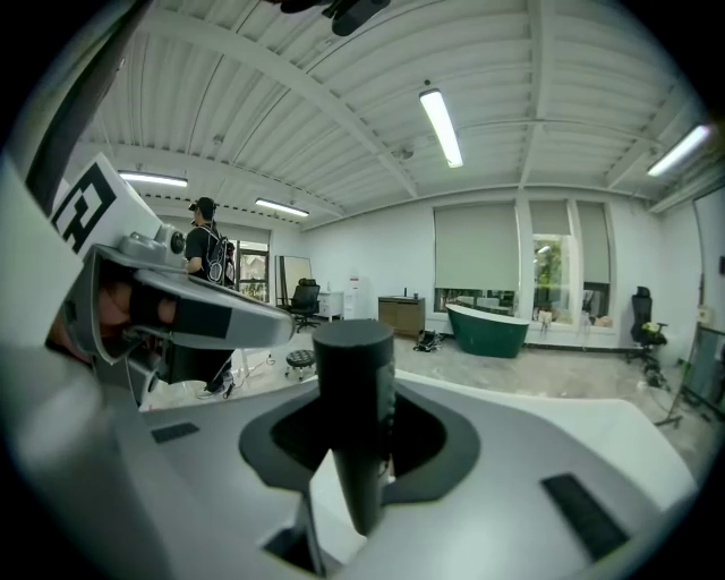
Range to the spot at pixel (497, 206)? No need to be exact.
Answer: 94 in from the camera.
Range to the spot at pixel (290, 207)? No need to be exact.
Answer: 121 in from the camera.
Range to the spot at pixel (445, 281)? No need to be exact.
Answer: 121 in from the camera.
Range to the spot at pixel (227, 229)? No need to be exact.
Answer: 140 in from the camera.
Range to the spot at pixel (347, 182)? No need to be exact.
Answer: 112 in from the camera.
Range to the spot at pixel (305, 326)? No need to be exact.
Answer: 144 in from the camera.
